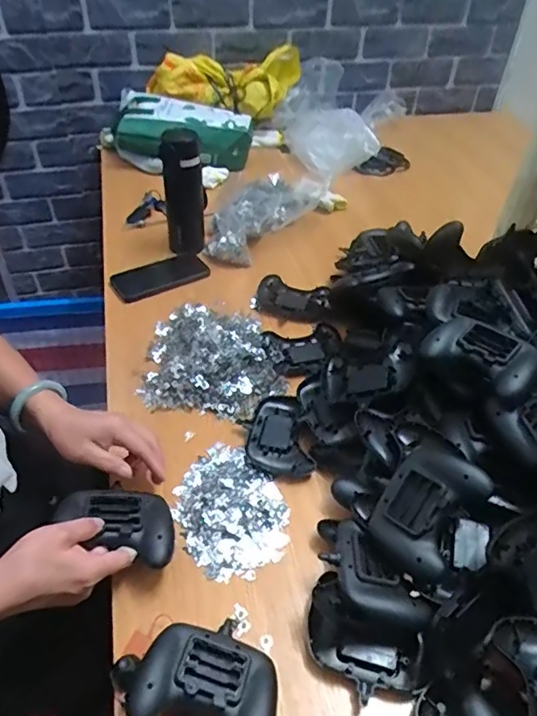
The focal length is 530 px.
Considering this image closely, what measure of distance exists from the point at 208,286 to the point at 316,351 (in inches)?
11.99

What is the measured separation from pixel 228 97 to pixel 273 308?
993 mm

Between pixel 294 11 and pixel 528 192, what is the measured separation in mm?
1106

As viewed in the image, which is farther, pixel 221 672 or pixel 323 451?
pixel 323 451

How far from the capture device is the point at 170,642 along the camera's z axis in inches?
19.17

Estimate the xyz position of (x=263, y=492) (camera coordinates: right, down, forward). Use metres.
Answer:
(-0.006, 0.166, 0.655)

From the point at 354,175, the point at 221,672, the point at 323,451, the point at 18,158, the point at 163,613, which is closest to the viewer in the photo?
the point at 221,672

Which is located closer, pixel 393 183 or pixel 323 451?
pixel 323 451

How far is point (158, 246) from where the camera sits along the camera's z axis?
1301 millimetres

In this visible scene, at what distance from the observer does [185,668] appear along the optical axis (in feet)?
1.537

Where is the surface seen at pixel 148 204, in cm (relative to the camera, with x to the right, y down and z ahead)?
(-30.4, -39.0, 134.3)

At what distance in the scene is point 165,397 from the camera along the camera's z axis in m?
0.790

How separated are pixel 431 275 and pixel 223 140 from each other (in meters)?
0.858

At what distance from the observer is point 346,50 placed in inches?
63.79

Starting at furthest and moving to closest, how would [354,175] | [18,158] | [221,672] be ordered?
1. [18,158]
2. [354,175]
3. [221,672]

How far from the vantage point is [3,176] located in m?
2.463

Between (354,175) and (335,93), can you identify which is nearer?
(354,175)

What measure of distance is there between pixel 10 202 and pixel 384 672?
7.968 ft

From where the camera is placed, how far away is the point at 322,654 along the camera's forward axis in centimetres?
50.8

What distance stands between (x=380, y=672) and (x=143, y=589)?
0.253 meters

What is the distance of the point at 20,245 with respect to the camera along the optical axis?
248.7cm

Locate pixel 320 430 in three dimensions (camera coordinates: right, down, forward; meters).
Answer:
(0.069, 0.097, 0.707)

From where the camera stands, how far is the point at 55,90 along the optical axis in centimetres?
217.5
